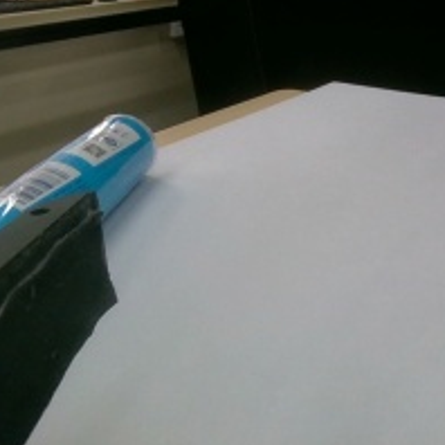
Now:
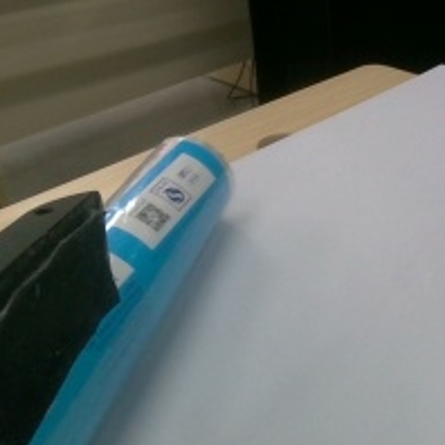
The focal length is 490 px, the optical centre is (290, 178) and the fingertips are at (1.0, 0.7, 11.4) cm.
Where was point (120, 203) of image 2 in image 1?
[69, 147]
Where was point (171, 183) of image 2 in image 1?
[108, 135]
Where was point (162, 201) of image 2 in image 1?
[101, 144]
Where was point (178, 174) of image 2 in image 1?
[113, 131]
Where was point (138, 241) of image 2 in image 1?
[82, 161]
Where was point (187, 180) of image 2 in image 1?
[119, 135]
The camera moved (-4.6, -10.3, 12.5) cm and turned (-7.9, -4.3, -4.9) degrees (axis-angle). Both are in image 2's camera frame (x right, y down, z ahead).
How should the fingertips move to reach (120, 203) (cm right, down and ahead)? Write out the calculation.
Match in image 1: (69, 147)
Lens distortion: small
Corrected for the turn = (69, 147) rotated by (7.9, 4.3, 4.9) degrees = (114, 63)
Disparity in y = 63 - 203 = -140 px
Pixels from centre = 63 - 178 = -115 px
Depth = (focal length · move down - pixels from centre · move ahead) / disparity = (490 · (-10.3) - (-115) · 12.5) / (-140) = (-5047 - (-1437.5)) / (-140) = -3609.5 / (-140) = 25.8 cm
Right of the camera = (x - centre x) · depth / focal length = (120 - 290) · 25.8 / 490 = -9.0 cm
Down from the camera = (y - centre y) · depth / focal length = (203 - 178) · 25.8 / 490 = 1.3 cm
Offset = (right, down, depth) - fingertips = (-9.0, 1.3, 25.8) - (1.0, 0.7, 11.4) = (-10.0, 0.6, 14.4) cm
Between the fingers? no
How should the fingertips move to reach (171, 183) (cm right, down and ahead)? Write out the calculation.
Match in image 1: (108, 135)
Lens distortion: small
Corrected for the turn = (108, 135) rotated by (7.9, 4.3, 4.9) degrees = (152, 54)
Disparity in y = 54 - 183 = -129 px
Pixels from centre = 54 - 178 = -124 px
Depth = (focal length · move down - pixels from centre · move ahead) / disparity = (490 · (-10.3) - (-124) · 12.5) / (-129) = (-5047 - (-1550)) / (-129) = -3497 / (-129) = 27.1 cm
Right of the camera = (x - centre x) · depth / focal length = (171 - 290) · 27.1 / 490 = -6.6 cm
Down from the camera = (y - centre y) · depth / focal length = (183 - 178) · 27.1 / 490 = 0.3 cm
Offset = (right, down, depth) - fingertips = (-6.6, 0.3, 27.1) - (1.0, 0.7, 11.4) = (-7.6, -0.4, 15.7) cm
Between the fingers? no
